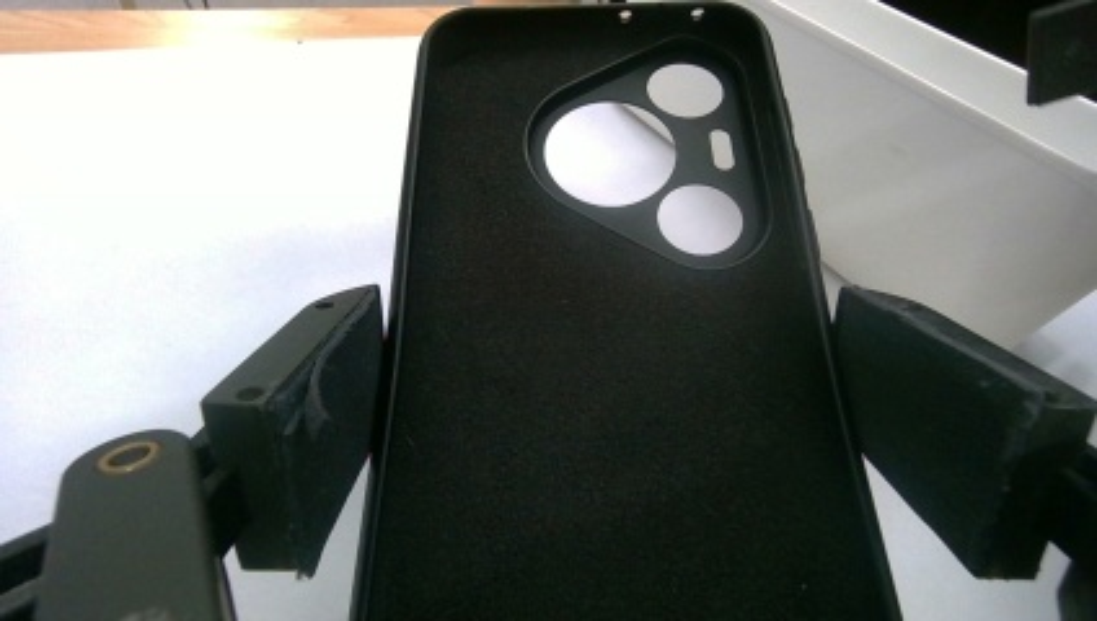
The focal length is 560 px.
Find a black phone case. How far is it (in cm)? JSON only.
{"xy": [619, 479], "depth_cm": 8.1}
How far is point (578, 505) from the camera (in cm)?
7.9
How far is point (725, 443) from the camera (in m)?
0.08
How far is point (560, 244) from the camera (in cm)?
9.9
